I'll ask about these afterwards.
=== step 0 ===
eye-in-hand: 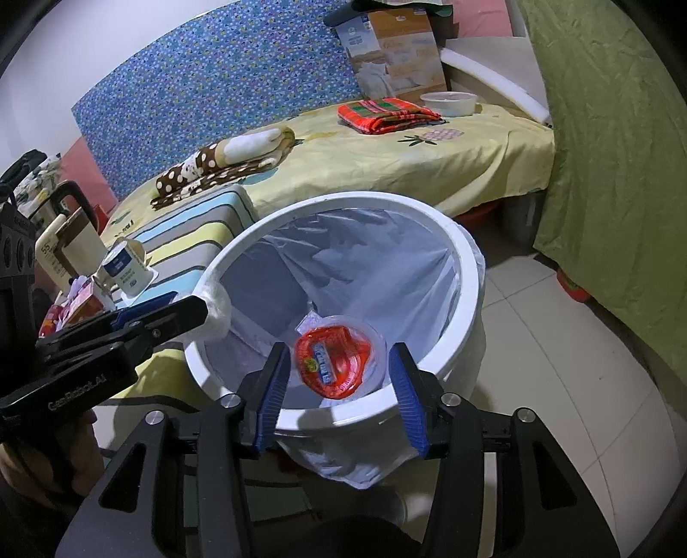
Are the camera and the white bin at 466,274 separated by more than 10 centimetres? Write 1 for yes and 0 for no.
1
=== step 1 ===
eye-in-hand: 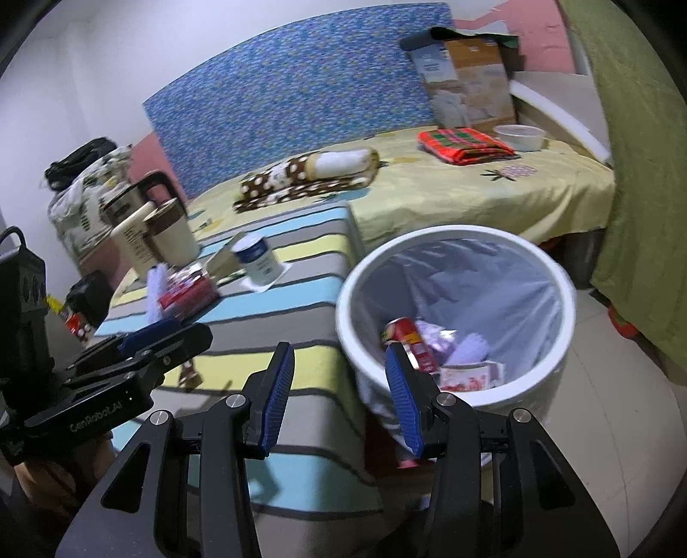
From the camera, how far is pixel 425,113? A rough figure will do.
120 centimetres
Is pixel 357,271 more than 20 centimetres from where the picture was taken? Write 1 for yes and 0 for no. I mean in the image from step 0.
1
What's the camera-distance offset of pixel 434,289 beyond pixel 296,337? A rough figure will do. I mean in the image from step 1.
10 centimetres
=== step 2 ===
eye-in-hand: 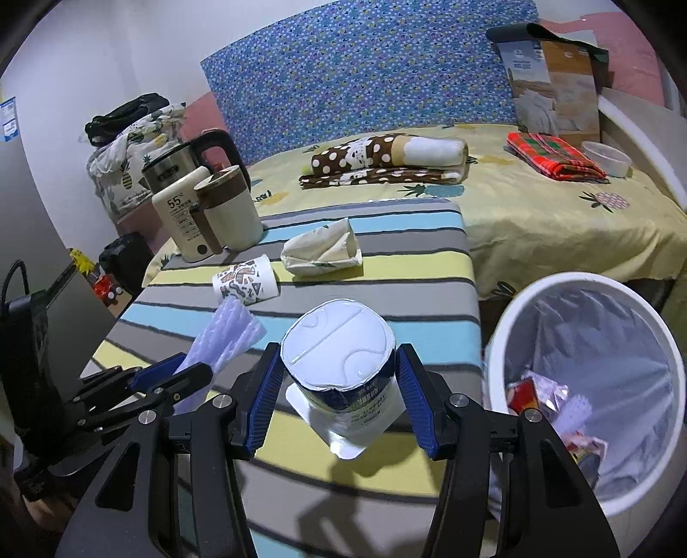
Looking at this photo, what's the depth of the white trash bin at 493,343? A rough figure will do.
18 centimetres
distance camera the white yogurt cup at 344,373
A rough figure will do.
10 centimetres
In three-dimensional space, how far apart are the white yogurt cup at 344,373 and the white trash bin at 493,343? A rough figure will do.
15 centimetres
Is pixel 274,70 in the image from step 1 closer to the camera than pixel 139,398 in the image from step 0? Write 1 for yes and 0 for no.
0
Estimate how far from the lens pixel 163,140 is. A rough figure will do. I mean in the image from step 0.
109 centimetres
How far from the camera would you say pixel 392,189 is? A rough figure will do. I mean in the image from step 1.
67 centimetres
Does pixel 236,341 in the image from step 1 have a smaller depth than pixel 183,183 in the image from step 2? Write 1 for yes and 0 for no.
1
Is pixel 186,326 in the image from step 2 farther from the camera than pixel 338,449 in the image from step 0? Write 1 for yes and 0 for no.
1
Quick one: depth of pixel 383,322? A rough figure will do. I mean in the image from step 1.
33 centimetres
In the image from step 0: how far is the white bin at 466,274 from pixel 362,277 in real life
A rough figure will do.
17 centimetres
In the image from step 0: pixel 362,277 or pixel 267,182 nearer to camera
Pixel 362,277
